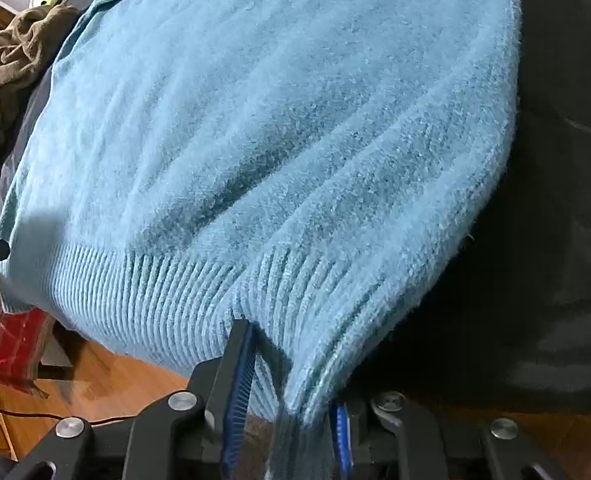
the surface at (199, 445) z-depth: 0.070 m
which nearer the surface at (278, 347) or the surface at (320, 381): The surface at (320, 381)
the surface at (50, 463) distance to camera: 0.054 m
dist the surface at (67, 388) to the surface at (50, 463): 1.806 m
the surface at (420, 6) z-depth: 0.144 m
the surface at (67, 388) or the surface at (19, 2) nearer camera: The surface at (67, 388)
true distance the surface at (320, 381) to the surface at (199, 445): 0.035 m
